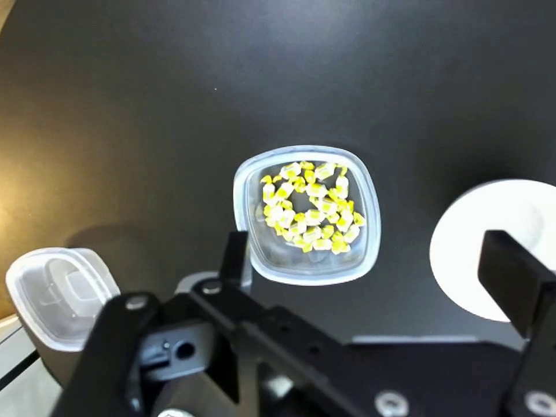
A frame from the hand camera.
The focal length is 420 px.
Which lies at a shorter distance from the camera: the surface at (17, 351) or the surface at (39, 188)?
the surface at (39, 188)
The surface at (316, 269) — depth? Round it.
56 centimeters
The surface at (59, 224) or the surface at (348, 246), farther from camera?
the surface at (59, 224)
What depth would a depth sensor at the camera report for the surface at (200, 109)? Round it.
54 centimeters
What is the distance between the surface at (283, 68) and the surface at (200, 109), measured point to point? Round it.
12 centimeters
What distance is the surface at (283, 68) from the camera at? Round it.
50 centimeters
